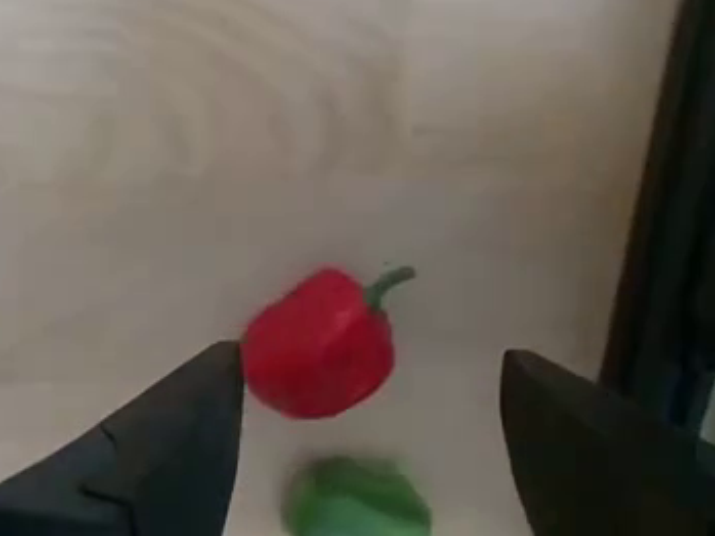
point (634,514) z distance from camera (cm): 7.2
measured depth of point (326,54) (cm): 13.4
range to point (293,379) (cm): 14.4
